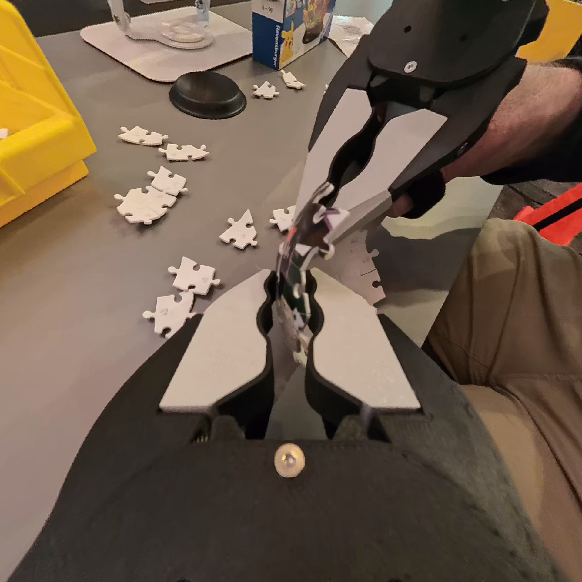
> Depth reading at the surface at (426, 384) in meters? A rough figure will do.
0.07 m
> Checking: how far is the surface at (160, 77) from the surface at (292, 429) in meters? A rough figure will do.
0.42 m
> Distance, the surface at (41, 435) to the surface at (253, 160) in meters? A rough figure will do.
0.27 m
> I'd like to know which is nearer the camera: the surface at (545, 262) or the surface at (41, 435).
The surface at (41, 435)
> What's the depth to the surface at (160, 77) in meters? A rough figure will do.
0.30 m
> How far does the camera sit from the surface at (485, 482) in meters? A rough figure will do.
0.05 m
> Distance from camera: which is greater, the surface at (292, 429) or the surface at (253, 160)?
The surface at (253, 160)
